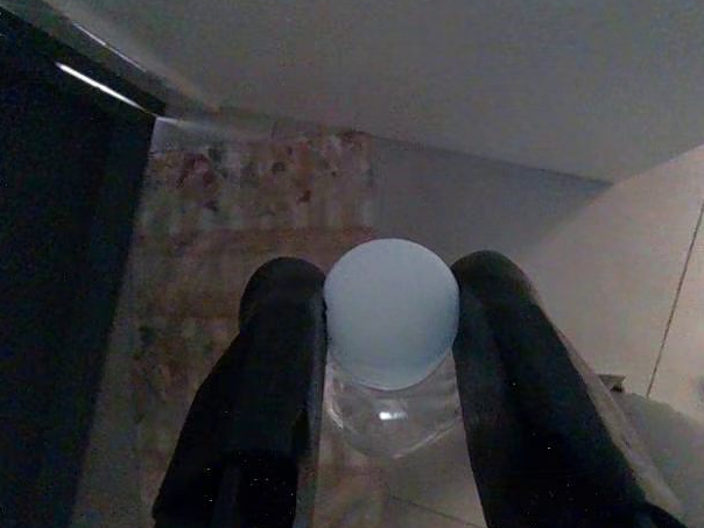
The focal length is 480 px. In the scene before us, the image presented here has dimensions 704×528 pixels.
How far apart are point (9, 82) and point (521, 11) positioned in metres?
0.515

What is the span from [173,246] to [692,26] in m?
0.642

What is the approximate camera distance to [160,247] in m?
0.699

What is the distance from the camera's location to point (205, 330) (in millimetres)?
690

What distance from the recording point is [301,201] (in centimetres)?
66.4

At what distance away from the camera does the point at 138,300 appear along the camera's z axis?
2.316 ft

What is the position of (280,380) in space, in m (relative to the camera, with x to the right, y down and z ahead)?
(-0.009, 0.015, 0.062)

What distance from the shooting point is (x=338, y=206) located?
0.655m

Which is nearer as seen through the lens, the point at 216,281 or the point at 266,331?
the point at 266,331

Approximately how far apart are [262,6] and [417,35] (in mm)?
110

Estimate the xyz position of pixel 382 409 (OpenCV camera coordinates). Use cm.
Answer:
(0.7, 3.6, 11.6)

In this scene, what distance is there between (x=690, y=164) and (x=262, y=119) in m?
0.562

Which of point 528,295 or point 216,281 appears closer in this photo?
point 528,295

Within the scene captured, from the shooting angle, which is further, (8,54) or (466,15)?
(8,54)

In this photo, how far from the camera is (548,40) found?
0.275m

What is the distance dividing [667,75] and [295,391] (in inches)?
12.83

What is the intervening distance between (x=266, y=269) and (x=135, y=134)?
682mm

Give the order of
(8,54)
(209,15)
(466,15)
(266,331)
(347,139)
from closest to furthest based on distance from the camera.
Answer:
(266,331)
(466,15)
(209,15)
(8,54)
(347,139)

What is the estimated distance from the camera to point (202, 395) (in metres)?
0.065

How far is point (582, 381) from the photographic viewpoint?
0.201 feet

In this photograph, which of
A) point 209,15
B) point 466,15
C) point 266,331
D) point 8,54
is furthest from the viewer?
point 8,54

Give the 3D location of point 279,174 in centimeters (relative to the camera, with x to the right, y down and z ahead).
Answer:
(-10.3, -12.7, 66.9)

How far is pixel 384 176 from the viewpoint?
0.646 meters
